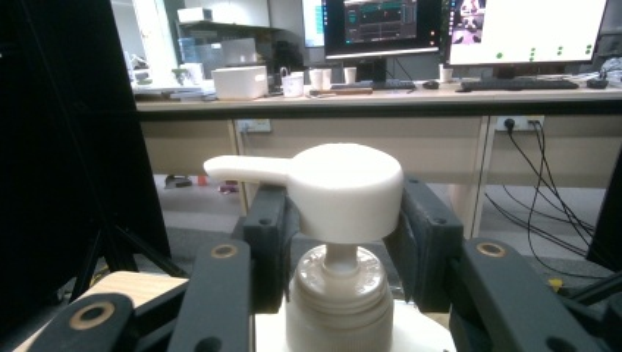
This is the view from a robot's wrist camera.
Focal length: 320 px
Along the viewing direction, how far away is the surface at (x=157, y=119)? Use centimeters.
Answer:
113.3 cm
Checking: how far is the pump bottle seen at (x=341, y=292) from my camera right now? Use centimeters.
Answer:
9.2 cm
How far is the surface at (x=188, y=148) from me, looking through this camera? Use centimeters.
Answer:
173.2 cm
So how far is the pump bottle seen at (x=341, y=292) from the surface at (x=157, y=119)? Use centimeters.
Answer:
120.2 cm
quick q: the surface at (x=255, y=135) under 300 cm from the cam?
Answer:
yes
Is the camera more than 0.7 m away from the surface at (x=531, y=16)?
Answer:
yes
